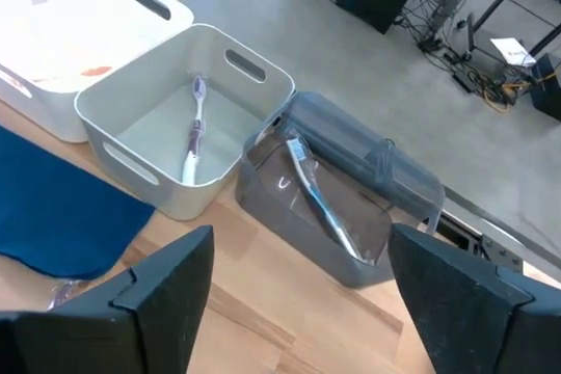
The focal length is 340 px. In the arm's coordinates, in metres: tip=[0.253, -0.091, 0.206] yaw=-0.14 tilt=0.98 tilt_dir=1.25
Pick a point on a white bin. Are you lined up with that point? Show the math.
White bin: at (43, 46)
Going straight down, the gripper lands at: (223, 348)
Offset right in the picture: about -0.234 m
Offset up in the picture: about 0.296 m
Picture right, in the arm's axes = (cos(yaw), sin(yaw)) = (cos(-0.14), sin(-0.14)) = (0.990, -0.140)
Picture up, in the arm's axes = (-sin(yaw), cos(yaw)) = (0.140, 0.990)
Move = offset right * picture right + offset up * picture up = -0.234 * (0.990, -0.140) + 0.296 * (0.140, 0.990) = (-0.190, 0.326) m
Target = tip + move = (0.253, -0.091) + (-0.190, 0.326) = (0.063, 0.235) m
Length of the move = sqrt((-0.190)^2 + 0.326^2) = 0.377 m
Lined up (within 0.02 m)? 0.377 >= 0.02, so no
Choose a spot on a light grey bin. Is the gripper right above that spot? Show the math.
Light grey bin: at (137, 107)
Going straight down, the gripper lands at: (223, 348)
Offset right in the picture: about -0.117 m
Offset up in the picture: about 0.231 m
Picture right, in the arm's axes = (cos(yaw), sin(yaw)) = (cos(-0.14), sin(-0.14)) = (0.990, -0.140)
Picture up, in the arm's axes = (-sin(yaw), cos(yaw)) = (0.140, 0.990)
Move = offset right * picture right + offset up * picture up = -0.117 * (0.990, -0.140) + 0.231 * (0.140, 0.990) = (-0.083, 0.245) m
Target = tip + move = (0.253, -0.091) + (-0.083, 0.245) = (0.170, 0.154) m
Length of the move = sqrt((-0.083)^2 + 0.245^2) = 0.259 m
Lined up (within 0.02 m)? 0.259 >= 0.02, so no
